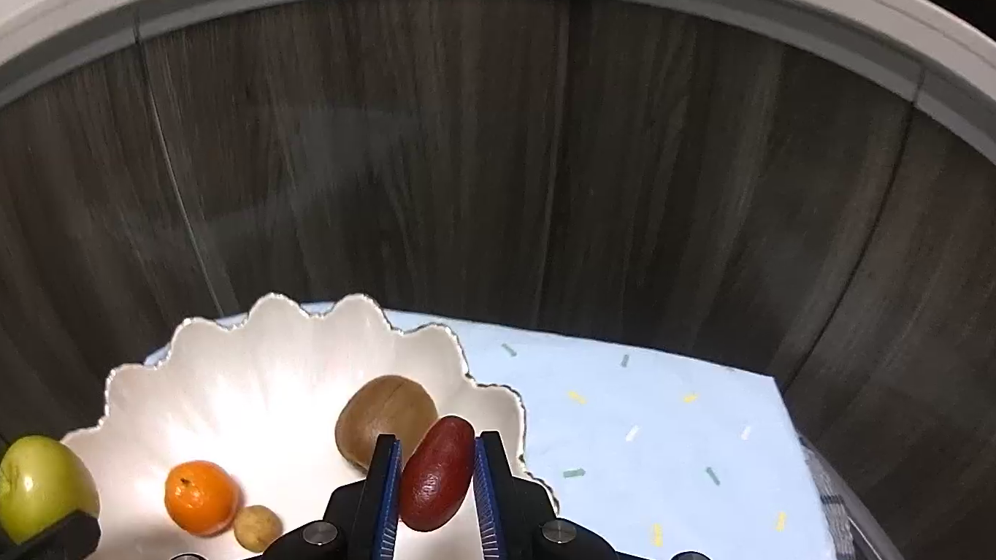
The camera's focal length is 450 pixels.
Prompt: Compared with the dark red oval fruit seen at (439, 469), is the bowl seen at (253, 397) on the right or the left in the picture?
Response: Left.

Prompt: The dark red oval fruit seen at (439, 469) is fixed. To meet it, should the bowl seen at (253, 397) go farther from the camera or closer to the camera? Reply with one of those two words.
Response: Closer.

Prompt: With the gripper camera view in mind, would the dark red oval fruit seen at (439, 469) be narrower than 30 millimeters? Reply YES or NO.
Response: YES.

